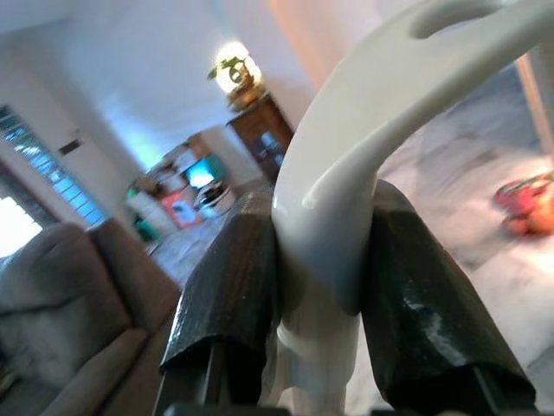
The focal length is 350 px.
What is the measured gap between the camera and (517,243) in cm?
112.2

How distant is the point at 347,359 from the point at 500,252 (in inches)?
49.46

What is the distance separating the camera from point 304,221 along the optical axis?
64mm

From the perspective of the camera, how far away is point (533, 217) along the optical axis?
1075mm

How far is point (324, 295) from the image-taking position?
74 mm

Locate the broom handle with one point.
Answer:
(346,173)

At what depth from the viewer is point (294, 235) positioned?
2.65 inches

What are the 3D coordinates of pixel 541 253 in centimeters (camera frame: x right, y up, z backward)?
(80.2, -15.2, -105.1)

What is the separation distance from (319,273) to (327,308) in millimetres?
13

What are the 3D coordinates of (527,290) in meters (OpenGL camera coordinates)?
(0.716, -0.249, -0.990)

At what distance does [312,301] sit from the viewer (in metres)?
0.076

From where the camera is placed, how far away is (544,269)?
39.73 inches

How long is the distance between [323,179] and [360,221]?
0.011 meters

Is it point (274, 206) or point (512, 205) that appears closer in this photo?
point (274, 206)

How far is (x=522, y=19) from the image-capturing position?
8.1 centimetres

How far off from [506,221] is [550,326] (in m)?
0.380
